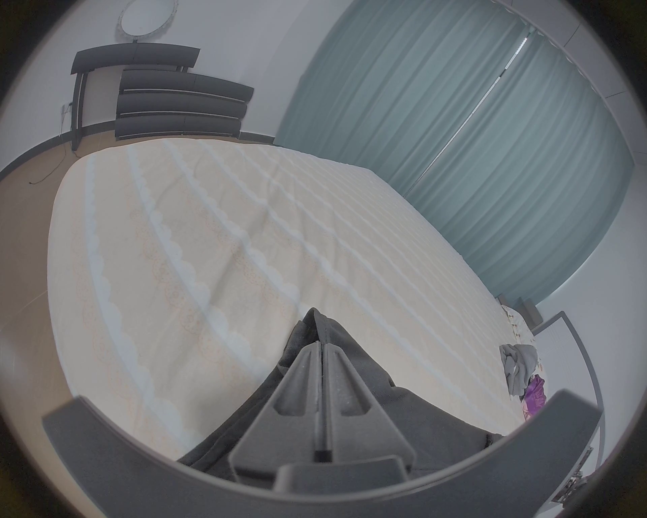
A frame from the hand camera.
<question>Give the depth of pixel (244, 230) relative to the camera.
(1) 208 millimetres
(2) 456 millimetres</question>
<answer>(1) 208 millimetres</answer>
<question>Given pixel (425, 237) and pixel (455, 174), return the one closer to the camera.
(1) pixel (455, 174)
(2) pixel (425, 237)</question>
<answer>(2) pixel (425, 237)</answer>
<question>Based on this photo, what's the distance between pixel (426, 175) and pixel (244, 230)?
(1) 1514 millimetres
(2) 780 millimetres</question>
<answer>(1) 1514 millimetres</answer>
<question>Say the depth of pixel (279, 228).
(1) 176 millimetres
(2) 248 millimetres</question>
<answer>(2) 248 millimetres</answer>
<question>What distance is there between pixel (278, 316) and pixel (279, 228)?
(1) 66 millimetres
(2) 133 millimetres</question>
<answer>(2) 133 millimetres</answer>
